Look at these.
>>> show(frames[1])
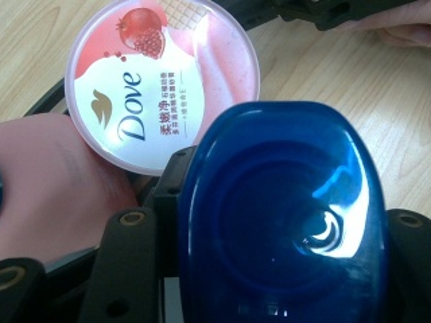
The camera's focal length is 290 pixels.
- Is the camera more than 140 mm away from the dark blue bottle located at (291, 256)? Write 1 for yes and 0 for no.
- 0
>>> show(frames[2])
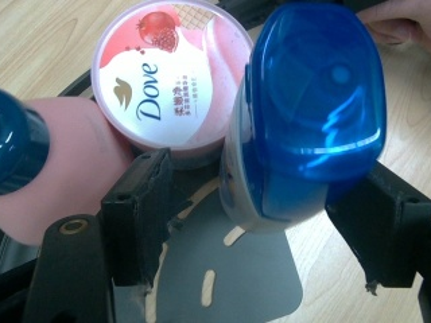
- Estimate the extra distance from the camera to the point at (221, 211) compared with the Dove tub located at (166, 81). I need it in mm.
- 57 mm
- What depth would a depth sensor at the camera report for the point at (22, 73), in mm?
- 238 mm
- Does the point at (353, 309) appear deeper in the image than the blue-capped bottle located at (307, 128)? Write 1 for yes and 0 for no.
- 1
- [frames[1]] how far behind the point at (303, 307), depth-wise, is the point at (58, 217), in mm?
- 53 mm
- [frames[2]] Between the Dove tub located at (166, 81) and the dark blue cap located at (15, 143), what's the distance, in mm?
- 86 mm
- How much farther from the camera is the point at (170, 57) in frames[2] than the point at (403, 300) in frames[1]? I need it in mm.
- 108 mm
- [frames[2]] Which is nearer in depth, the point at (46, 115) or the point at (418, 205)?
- the point at (418, 205)
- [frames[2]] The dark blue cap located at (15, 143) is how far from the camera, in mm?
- 99 mm
